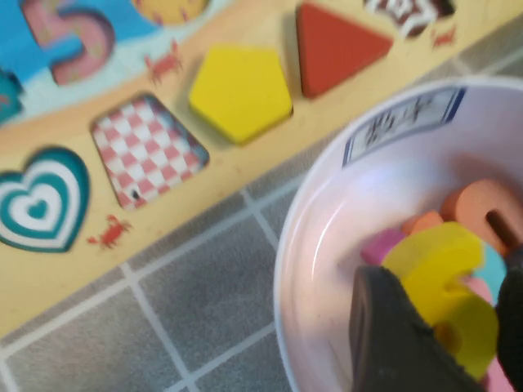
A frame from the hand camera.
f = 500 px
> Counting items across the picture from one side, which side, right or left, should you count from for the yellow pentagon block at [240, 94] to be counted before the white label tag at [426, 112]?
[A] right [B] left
B
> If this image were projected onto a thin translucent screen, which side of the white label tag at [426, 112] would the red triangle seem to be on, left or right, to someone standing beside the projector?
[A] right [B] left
B
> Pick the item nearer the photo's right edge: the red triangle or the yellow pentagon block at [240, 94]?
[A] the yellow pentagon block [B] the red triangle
B
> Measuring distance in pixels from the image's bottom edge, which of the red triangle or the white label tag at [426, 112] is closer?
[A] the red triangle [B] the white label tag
B
